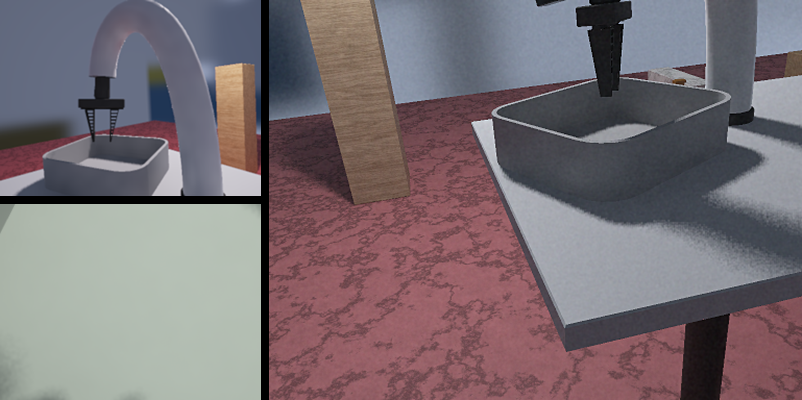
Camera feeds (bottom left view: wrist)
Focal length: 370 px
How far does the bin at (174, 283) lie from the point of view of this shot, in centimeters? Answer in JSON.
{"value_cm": 22.2}
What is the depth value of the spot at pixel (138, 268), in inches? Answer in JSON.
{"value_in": 8.8}
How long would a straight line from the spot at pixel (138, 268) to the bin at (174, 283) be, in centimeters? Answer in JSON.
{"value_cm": 2.4}
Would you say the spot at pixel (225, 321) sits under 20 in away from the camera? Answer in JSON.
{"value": true}
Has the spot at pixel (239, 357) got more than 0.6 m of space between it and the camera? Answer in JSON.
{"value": false}
